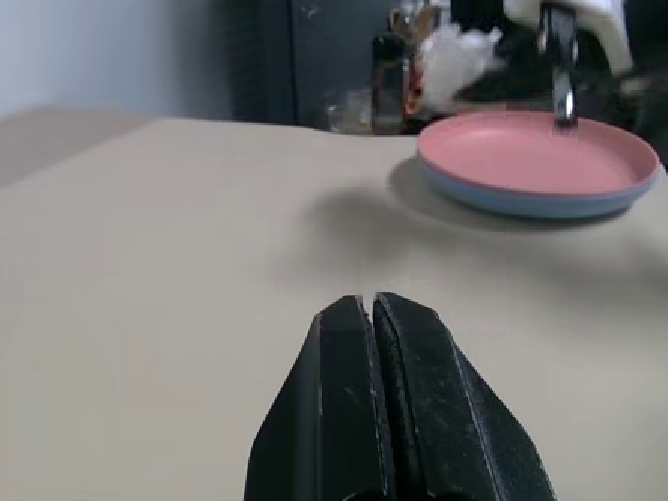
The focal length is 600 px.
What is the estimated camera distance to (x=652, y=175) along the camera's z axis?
0.44 metres

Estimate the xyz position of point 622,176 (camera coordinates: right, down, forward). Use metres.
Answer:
(0.229, -0.059, 0.482)

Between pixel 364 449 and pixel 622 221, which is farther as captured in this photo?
pixel 622 221

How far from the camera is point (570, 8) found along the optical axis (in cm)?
30.1

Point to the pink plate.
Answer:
(530, 154)

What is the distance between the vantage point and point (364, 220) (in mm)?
441

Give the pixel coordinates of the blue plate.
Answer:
[539, 205]

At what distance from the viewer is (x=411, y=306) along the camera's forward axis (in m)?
0.09

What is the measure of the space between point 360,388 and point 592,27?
30.5 centimetres

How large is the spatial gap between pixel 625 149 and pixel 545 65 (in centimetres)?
22.7

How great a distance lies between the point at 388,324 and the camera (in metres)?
0.08

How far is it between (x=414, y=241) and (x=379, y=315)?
0.33 meters

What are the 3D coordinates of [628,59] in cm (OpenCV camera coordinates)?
(15.7, -10.2, 32.4)

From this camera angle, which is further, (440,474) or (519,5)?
(519,5)

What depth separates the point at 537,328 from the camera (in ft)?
1.04

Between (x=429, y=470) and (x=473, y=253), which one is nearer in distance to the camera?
(x=429, y=470)

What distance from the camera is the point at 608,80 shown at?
33.5 cm

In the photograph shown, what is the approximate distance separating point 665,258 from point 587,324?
0.11 metres

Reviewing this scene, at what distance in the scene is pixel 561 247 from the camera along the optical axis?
15.68 inches
